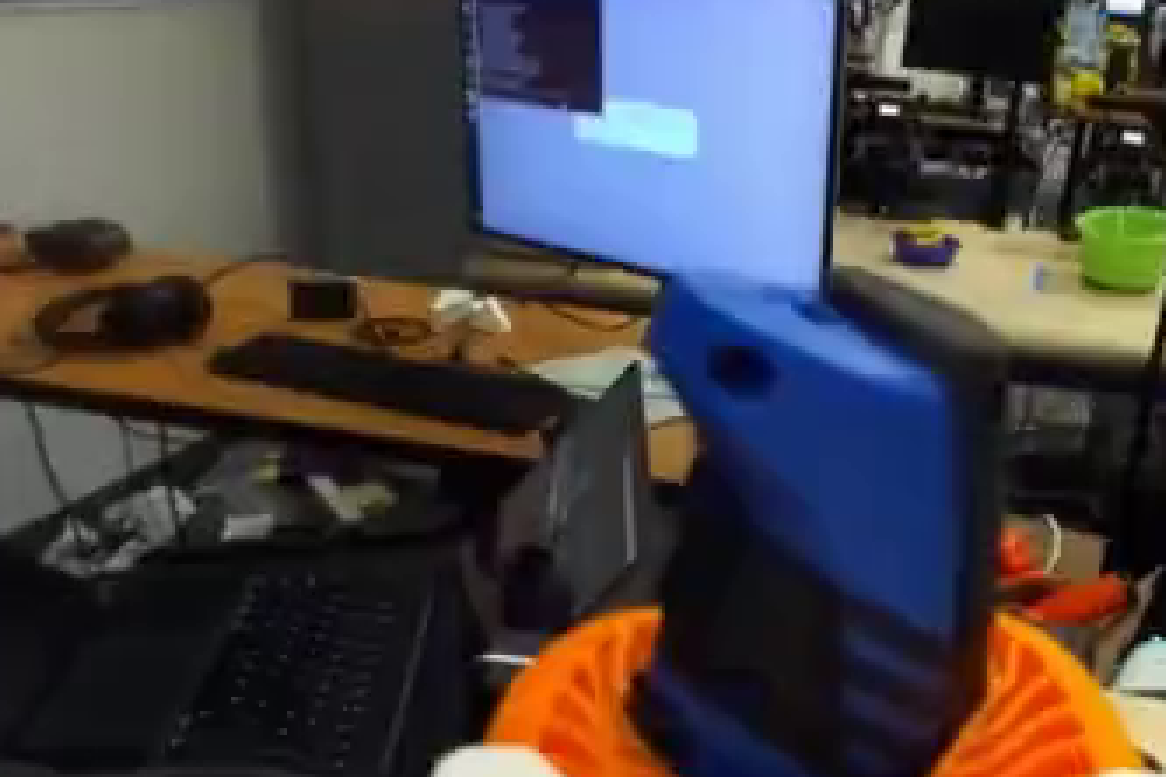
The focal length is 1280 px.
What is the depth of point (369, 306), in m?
2.10
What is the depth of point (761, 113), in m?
1.56
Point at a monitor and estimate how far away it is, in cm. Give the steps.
Location: (985, 22)
Edges: (907, 17), (1059, 37)
Size in the image = √((1059 - 907)² + (37 - 17)²) = 153 px
Physical size ≈ 62.9 cm
Depth = focal length × physical size / size in the image = 1280 × 62.9 / 153 = 526.2 cm
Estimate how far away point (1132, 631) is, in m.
1.21
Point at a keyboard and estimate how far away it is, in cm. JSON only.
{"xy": [432, 390], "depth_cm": 177.7}
